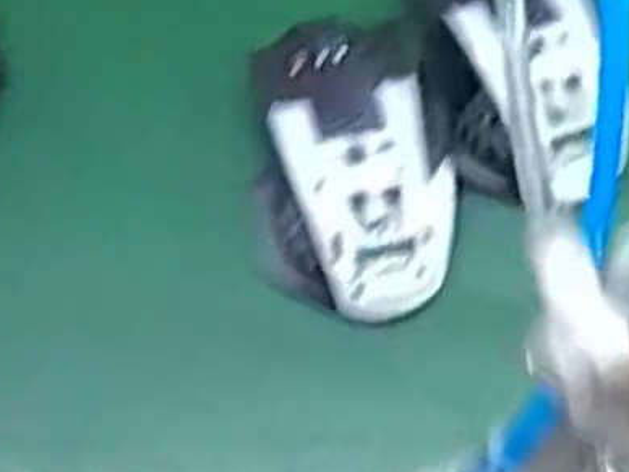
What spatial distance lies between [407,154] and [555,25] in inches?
3.11

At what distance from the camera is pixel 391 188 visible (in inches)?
16.97

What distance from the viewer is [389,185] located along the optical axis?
1.415 ft

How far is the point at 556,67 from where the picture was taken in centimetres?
45.8

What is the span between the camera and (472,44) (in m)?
0.453

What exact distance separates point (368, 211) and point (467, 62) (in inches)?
2.78

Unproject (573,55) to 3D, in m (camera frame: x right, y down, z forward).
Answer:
(0.096, -0.067, 0.461)

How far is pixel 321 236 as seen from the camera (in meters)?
0.426

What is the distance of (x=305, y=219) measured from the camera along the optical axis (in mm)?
426

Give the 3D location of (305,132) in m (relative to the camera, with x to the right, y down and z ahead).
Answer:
(-0.004, -0.037, 0.428)

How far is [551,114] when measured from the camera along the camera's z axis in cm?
46.1

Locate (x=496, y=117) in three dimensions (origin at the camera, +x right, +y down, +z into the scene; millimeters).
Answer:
(67, -44, 456)

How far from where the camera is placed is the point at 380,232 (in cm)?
43.3

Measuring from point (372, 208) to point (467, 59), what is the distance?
0.229ft

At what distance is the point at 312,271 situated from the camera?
0.433 meters
